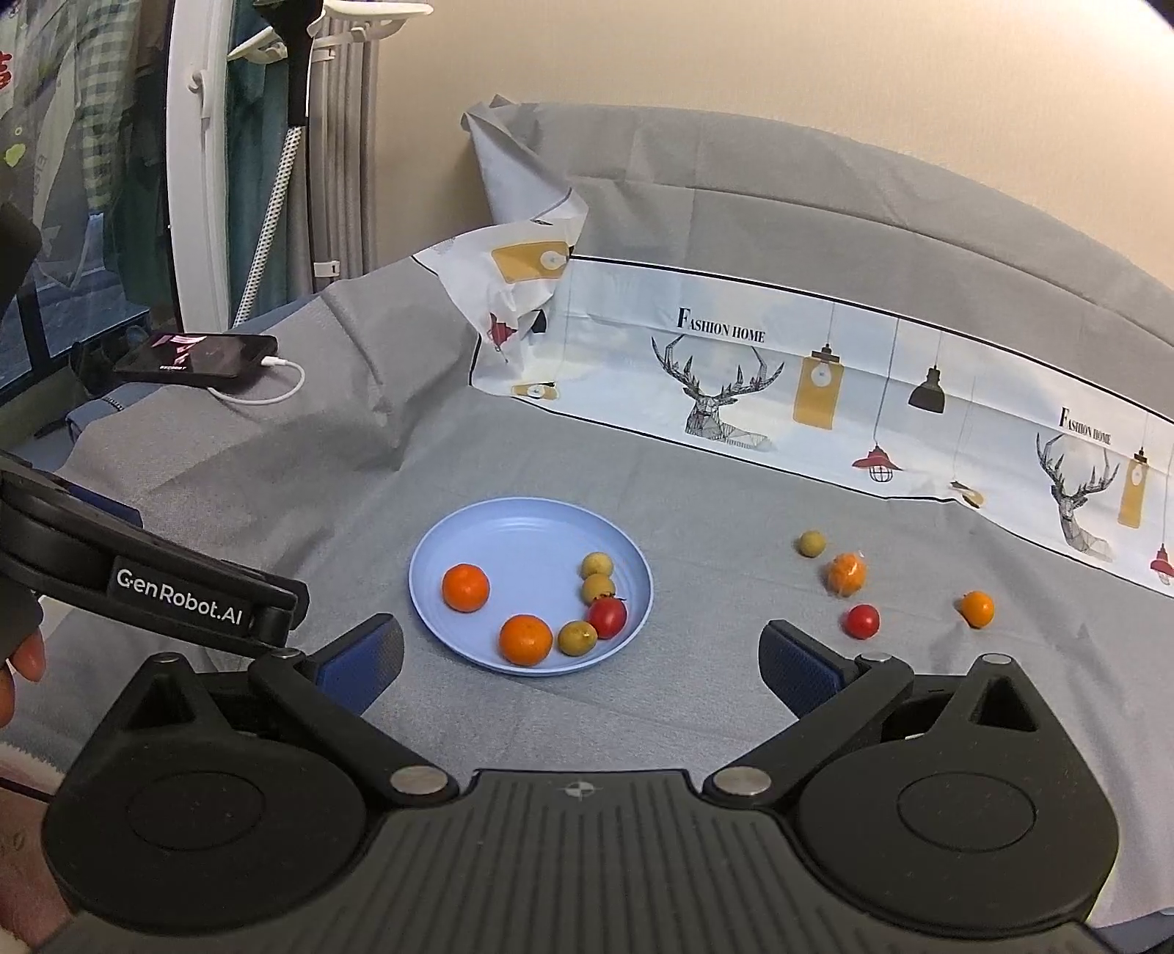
**Question:** Answer right or left: where is the phone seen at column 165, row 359 relative to the blue plate seen at column 532, row 544 in the photo?
**Answer:** Left.

**Question:** With fingers that open to 1.9 in, is the small orange seen at column 523, row 641 too wide for the gripper to close around it? Reply YES or NO.
**Answer:** NO.

**Question:** Where the yellow-green fruit seen at column 596, row 584 currently is, that's where the small orange seen at column 523, row 641 should go; what's the move in the camera's left/right, up/down and forward/back directions?
**Answer:** 2.1 in to the right, then 1.2 in up, then 2.4 in forward.

**Question:** Is the blue plate seen at column 532, row 544 too big across to fit between gripper fingers set to 3.5 in? Reply YES or NO.
**Answer:** YES.

